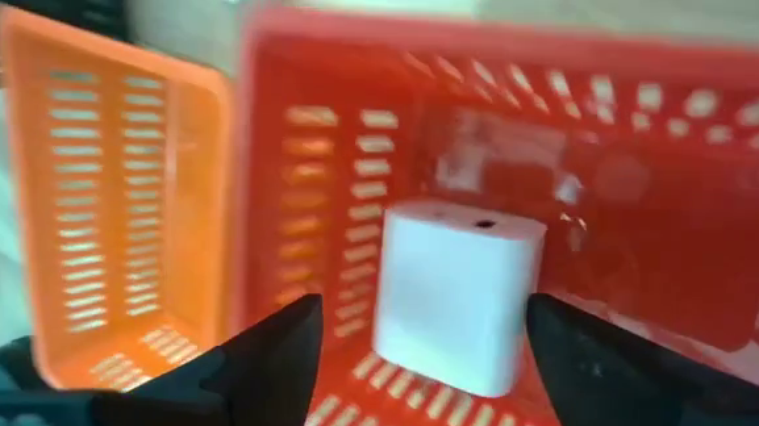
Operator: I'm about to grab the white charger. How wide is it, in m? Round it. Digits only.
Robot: 0.04
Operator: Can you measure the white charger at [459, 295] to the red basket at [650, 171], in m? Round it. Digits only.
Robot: 0.06
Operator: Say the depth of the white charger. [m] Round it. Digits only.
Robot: 0.10
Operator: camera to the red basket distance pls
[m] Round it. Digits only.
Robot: 0.11
